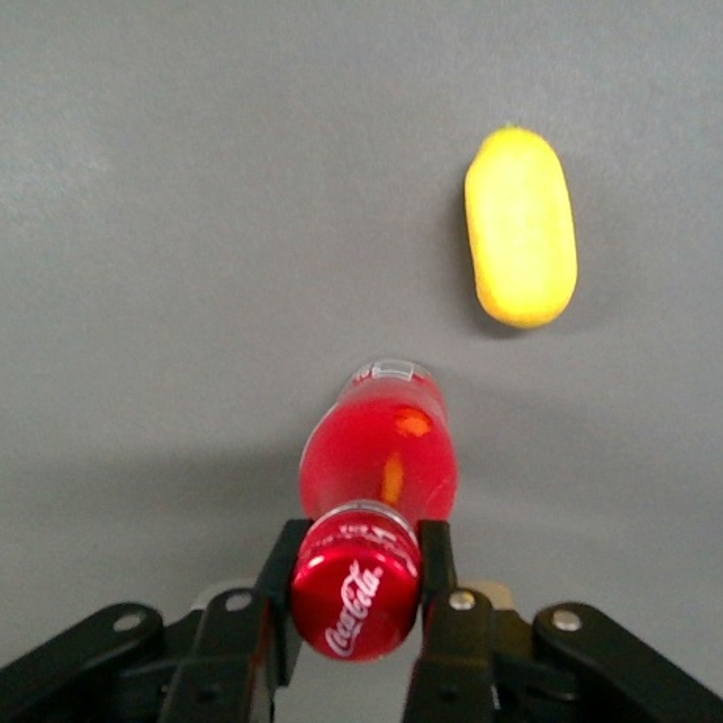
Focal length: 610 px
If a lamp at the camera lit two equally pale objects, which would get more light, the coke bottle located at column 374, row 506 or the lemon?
The coke bottle.

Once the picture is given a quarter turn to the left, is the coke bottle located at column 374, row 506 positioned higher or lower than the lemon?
Lower.

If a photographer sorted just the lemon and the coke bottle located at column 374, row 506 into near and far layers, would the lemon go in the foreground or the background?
The background.

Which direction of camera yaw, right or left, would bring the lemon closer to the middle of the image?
Right.

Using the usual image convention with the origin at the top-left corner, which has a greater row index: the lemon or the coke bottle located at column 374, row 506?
The coke bottle.

